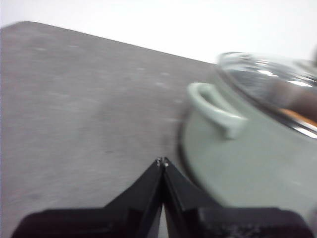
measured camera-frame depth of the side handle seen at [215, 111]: 21.2 centimeters
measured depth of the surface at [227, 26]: 73.8 centimeters
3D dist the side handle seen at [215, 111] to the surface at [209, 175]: 8.5 centimeters
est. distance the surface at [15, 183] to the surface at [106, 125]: 14.3 centimeters
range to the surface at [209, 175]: 25.8 centimeters
